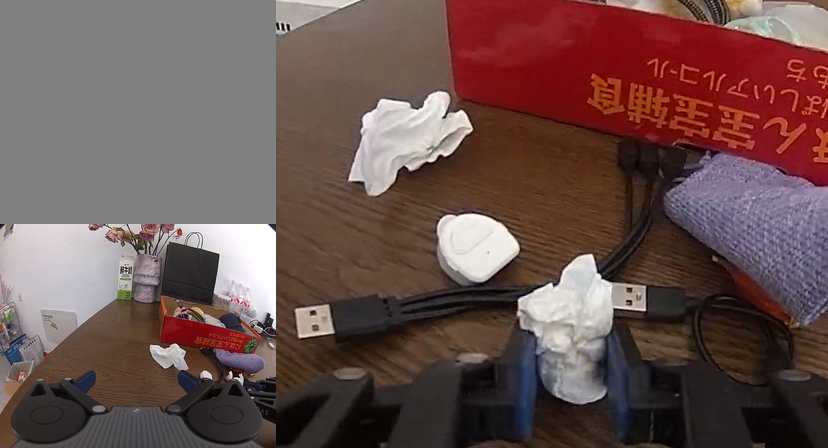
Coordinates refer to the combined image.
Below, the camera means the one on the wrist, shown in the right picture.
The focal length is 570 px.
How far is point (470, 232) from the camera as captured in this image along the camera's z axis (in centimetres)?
20.6

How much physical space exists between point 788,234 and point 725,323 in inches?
2.16

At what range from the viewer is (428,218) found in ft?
0.775

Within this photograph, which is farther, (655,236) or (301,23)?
(301,23)

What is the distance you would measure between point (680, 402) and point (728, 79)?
0.602 feet

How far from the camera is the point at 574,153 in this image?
0.275m

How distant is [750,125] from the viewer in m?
0.245

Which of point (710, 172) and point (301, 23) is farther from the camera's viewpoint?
point (301, 23)

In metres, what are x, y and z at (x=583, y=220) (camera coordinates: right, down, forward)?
(0.013, -0.002, 0.234)

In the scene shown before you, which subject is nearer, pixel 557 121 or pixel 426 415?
pixel 426 415

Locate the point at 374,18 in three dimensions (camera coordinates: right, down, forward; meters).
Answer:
(-0.158, -0.180, 0.458)

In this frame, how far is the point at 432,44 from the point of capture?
40.0 cm

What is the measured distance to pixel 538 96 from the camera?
0.293 m

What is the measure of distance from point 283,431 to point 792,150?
0.773 ft

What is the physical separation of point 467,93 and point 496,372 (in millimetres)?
239

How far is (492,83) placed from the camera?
0.994 ft

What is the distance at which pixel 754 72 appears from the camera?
0.749ft

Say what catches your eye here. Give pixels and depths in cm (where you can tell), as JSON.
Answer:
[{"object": "lilac woven drawstring pouch", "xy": [774, 238], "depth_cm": 14.9}, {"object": "black multi-head USB cable", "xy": [494, 299]}]
